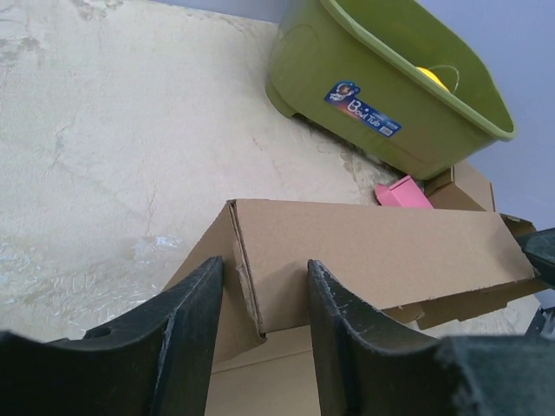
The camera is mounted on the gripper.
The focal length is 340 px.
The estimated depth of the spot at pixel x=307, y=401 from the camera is 12.1 inches.
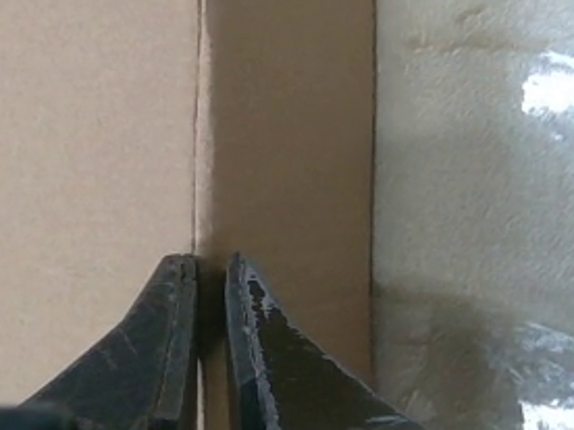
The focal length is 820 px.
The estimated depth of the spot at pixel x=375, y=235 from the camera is 7.7 inches.
